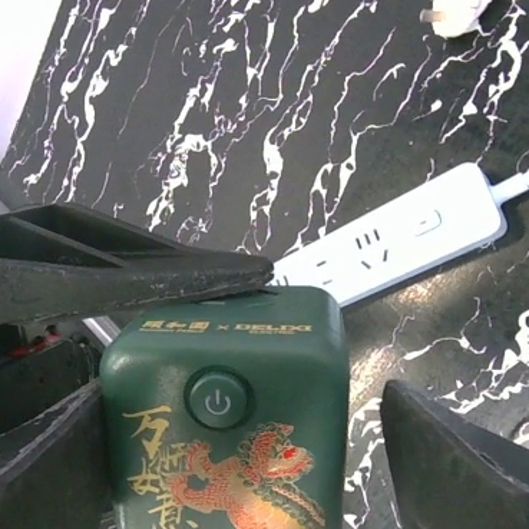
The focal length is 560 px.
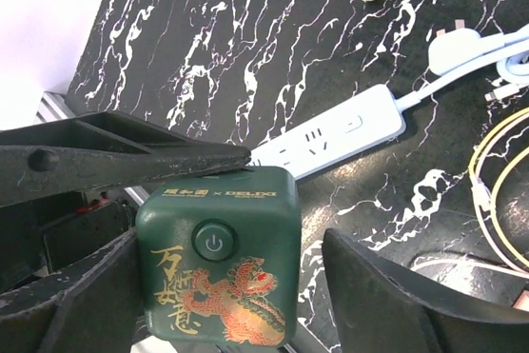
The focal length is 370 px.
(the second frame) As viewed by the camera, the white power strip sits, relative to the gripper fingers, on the right.
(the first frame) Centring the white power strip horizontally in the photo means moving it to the left.
